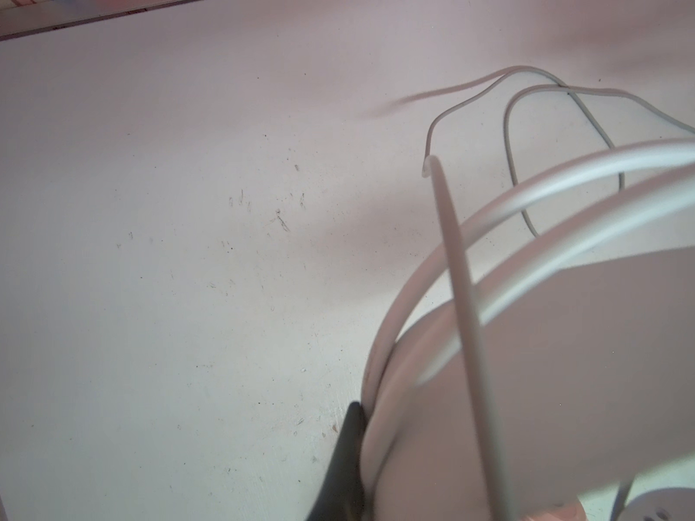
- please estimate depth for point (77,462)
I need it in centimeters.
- 29.5cm.
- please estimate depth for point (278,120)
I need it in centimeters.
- 28.9cm.
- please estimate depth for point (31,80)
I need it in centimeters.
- 28.4cm.
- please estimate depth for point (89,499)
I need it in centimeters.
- 29.6cm.
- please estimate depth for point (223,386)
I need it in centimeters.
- 29.5cm.
